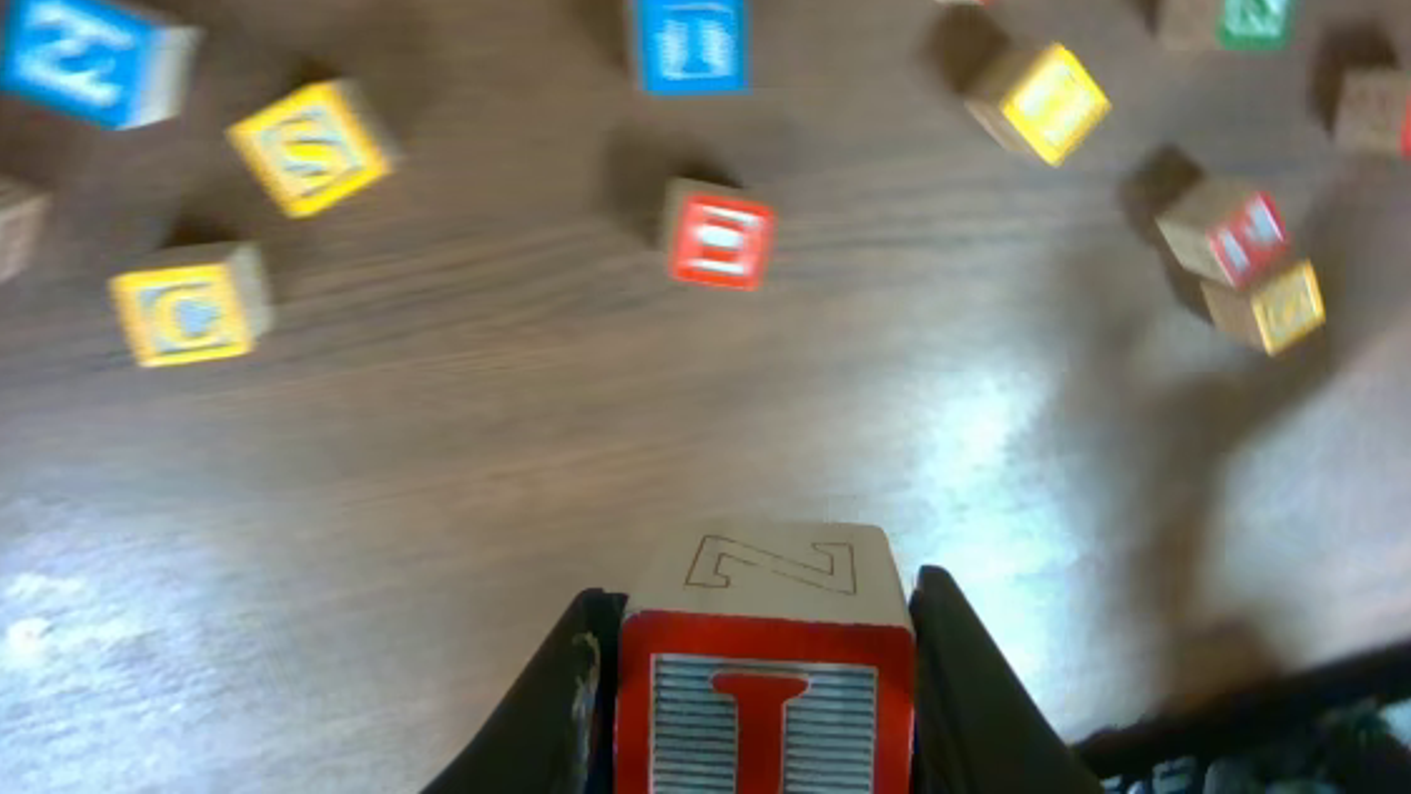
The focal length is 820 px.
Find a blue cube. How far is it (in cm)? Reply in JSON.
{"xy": [689, 18], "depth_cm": 25.1}
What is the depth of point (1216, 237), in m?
0.33
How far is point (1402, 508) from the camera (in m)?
0.47
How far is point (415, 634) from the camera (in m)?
0.34
